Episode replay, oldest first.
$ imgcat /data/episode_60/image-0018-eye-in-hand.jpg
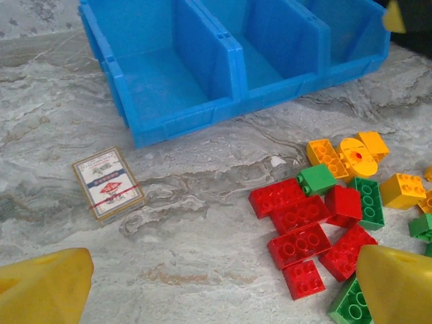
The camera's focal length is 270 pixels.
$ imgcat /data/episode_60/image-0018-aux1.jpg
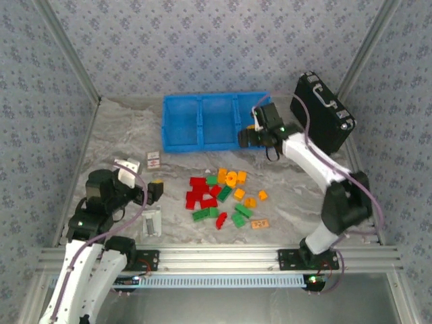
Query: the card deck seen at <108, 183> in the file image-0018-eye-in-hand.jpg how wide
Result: 0.056 metres.
